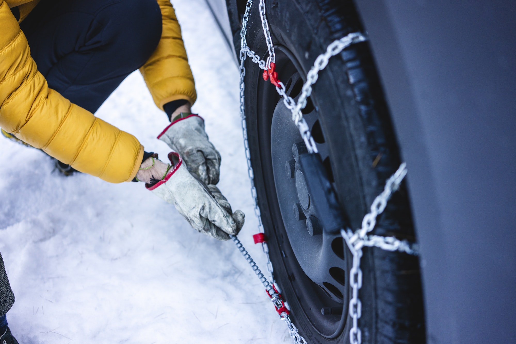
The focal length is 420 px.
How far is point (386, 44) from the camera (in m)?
0.375
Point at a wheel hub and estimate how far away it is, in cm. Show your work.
Location: (304, 205)
Endpoints: (277, 104), (332, 300)
Size in pixels = sqrt((332 - 277)^2 + (300 - 104)^2) = 204 px
True size: about 29.2 cm
Distance = focal length * true size / size in pixels = 420 * 29.2 / 204 = 60.1 cm
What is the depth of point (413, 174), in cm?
36.9
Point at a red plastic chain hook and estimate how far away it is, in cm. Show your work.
Location: (281, 301)
Endpoints: (272, 284), (287, 314)
Size in pixels = sqrt((287 - 272)^2 + (314 - 284)^2) = 34 px
True size: about 5.2 cm
Distance = focal length * true size / size in pixels = 420 * 5.2 / 34 = 64.2 cm
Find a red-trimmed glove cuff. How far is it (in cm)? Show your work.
Location: (176, 122)
Endpoints: (158, 135), (198, 114)
Size in pixels = sqrt((198 - 158)^2 + (135 - 114)^2) = 45 px
True size: about 8.8 cm
Distance = focal length * true size / size in pixels = 420 * 8.8 / 45 = 82.1 cm
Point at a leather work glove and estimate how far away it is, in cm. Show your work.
Location: (197, 201)
Endpoints: (153, 163), (236, 233)
Size in pixels = sqrt((236 - 153)^2 + (233 - 163)^2) = 109 px
True size: about 18.9 cm
Distance = focal length * true size / size in pixels = 420 * 18.9 / 109 = 72.8 cm
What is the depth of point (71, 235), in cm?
85.8
